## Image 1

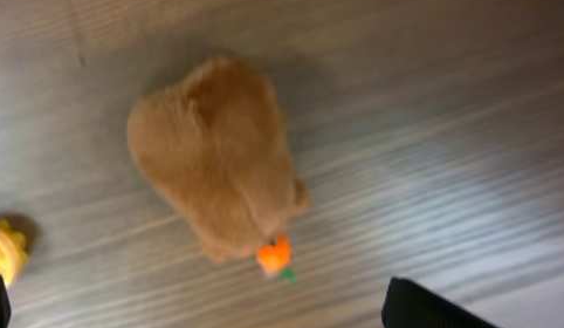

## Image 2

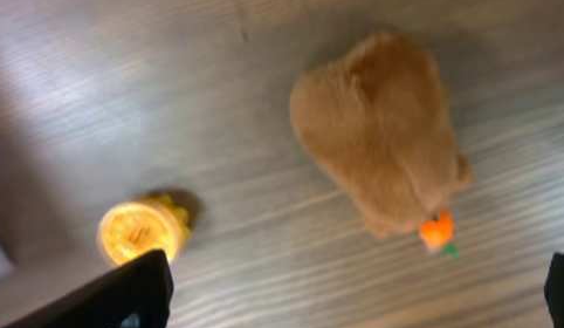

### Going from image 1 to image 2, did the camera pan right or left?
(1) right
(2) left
2

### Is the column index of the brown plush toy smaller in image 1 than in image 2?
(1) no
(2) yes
2

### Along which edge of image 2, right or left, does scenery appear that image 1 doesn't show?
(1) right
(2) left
2

